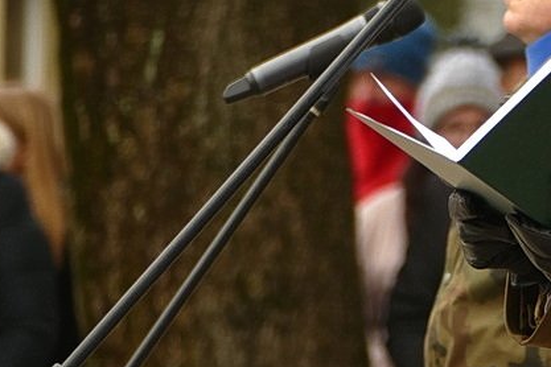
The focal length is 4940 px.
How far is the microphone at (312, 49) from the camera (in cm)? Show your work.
Edge pixels: (224, 100), (420, 6)
Physical size parallel to the image plane ~ 33.8 cm
Size in pixels = sqrt((420 - 224)**2 + (100 - 6)**2) = 217 px
Distance = focal length * physical size / size in pixels = 4940 * 33.8 / 217 = 769.5 cm
